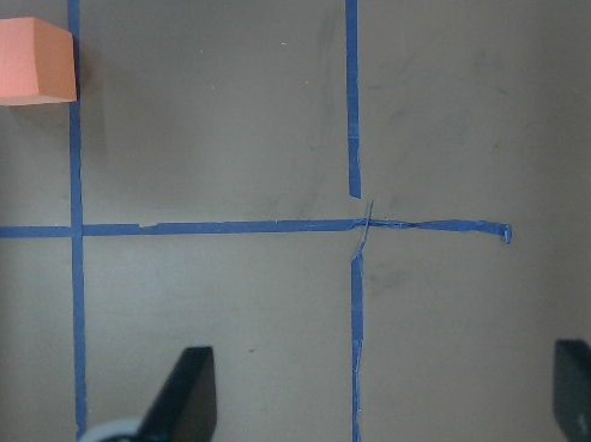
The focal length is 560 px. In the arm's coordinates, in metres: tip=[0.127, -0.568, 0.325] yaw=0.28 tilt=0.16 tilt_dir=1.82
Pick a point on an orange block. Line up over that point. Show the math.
Orange block: pixel (16, 59)
Where the gripper would land: (355, 243)
Gap right in the image ~ -0.259 m
Gap up in the image ~ 0.152 m
Image right, in the arm's axes = (cos(yaw), sin(yaw)) = (cos(0.28), sin(0.28)) = (0.961, 0.276)
Image up, in the arm's axes = (-sin(yaw), cos(yaw)) = (-0.276, 0.961)
Move = gap right * image right + gap up * image up = -0.259 * (0.961, 0.276) + 0.152 * (-0.276, 0.961) = (-0.291, 0.075) m
Goal = tip + move = (0.127, -0.568) + (-0.291, 0.075) = (-0.164, -0.493) m
Length of the move = sqrt((-0.291)**2 + 0.075**2) = 0.301 m
Already lined up (within 0.02 m)? 0.301 >= 0.02, so no
